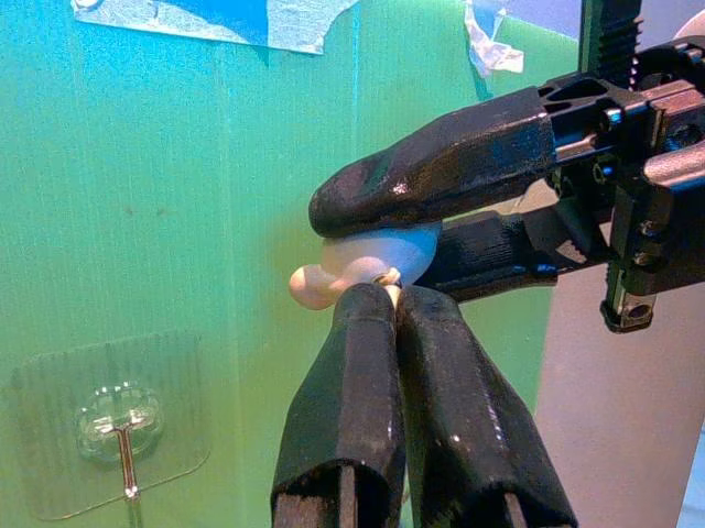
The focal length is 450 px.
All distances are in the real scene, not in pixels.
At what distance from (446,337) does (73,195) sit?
122 mm

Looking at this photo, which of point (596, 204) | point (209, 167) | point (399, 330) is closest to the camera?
point (399, 330)

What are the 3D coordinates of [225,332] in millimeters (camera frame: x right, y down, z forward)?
(-50, 26, 174)

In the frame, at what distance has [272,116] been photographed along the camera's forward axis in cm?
16.5

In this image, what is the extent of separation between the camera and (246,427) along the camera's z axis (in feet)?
0.618

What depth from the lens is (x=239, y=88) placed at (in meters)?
0.156

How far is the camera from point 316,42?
0.551 ft

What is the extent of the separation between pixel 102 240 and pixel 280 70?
0.085 meters

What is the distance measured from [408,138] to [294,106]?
7.5 centimetres

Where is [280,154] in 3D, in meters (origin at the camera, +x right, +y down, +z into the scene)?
(-0.028, -0.042, 0.170)

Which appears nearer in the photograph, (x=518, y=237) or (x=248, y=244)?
(x=518, y=237)

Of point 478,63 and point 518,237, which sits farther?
point 478,63

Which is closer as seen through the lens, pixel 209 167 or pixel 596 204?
pixel 596 204

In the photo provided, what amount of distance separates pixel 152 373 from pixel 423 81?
165 millimetres

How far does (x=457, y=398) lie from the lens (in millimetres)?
63

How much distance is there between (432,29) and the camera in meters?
0.197

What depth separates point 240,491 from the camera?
19.4 centimetres

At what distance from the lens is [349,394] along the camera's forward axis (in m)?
0.062

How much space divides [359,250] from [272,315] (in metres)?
0.080

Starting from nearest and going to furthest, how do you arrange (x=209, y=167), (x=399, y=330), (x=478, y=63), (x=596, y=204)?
(x=399, y=330) < (x=596, y=204) < (x=209, y=167) < (x=478, y=63)

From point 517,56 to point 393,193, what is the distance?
0.576 feet

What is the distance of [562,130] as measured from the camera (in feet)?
0.333

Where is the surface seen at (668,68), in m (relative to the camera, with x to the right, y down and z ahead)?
(0.077, -0.049, 0.109)
